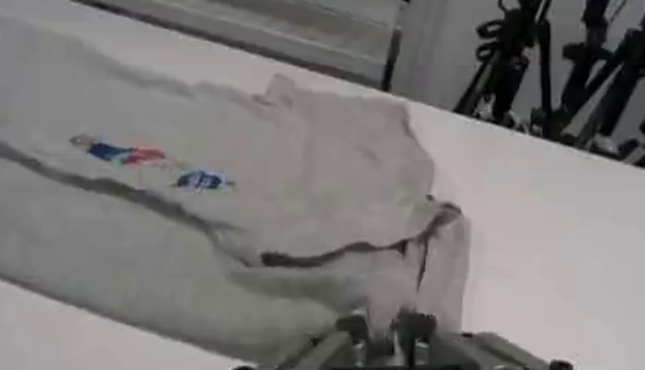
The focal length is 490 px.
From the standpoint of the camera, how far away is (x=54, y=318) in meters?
0.253

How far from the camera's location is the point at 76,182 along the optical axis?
36.7 centimetres

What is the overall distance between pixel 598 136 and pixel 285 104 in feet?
2.969

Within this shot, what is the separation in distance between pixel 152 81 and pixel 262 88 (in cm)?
12.1

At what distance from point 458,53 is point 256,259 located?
4.111 ft

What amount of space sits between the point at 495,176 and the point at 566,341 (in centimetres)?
23.8

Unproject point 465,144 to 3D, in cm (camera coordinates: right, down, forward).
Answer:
(17.1, -4.9, 56.8)

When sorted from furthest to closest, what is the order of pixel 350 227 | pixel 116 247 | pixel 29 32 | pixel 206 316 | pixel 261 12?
pixel 261 12, pixel 29 32, pixel 350 227, pixel 116 247, pixel 206 316

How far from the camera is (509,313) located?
1.030 ft

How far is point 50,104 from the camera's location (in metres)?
0.467

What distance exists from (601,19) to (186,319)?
1043 millimetres

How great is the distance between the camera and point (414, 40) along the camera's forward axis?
4.458 feet

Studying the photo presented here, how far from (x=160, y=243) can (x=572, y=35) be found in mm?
1383

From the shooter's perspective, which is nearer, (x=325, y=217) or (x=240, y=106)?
(x=325, y=217)

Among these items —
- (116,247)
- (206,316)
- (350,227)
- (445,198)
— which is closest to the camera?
(206,316)

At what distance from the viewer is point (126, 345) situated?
24.1 cm

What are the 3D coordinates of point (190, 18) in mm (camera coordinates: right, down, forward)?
(-286, -364, 1130)

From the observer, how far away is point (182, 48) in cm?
67.9

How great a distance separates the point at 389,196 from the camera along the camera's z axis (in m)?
0.410

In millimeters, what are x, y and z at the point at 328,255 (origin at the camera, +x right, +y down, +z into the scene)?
(4, 47, 324)

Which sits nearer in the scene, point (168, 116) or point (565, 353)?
point (565, 353)

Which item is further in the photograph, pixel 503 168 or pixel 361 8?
pixel 361 8

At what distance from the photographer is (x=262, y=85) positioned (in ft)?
1.995
